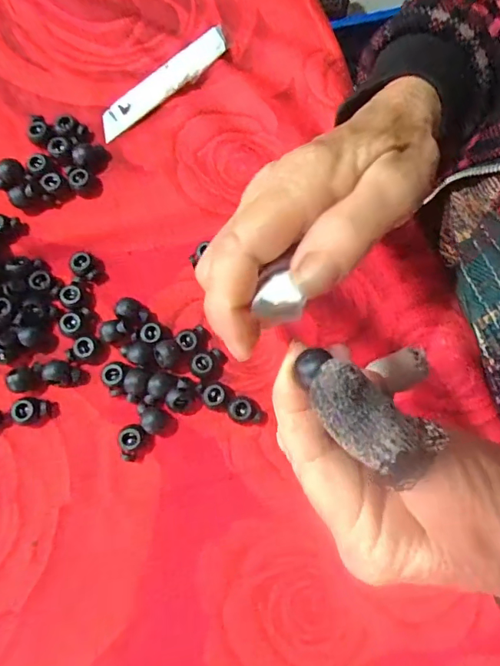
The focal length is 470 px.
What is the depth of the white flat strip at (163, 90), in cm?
30.6
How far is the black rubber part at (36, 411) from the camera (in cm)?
25.8
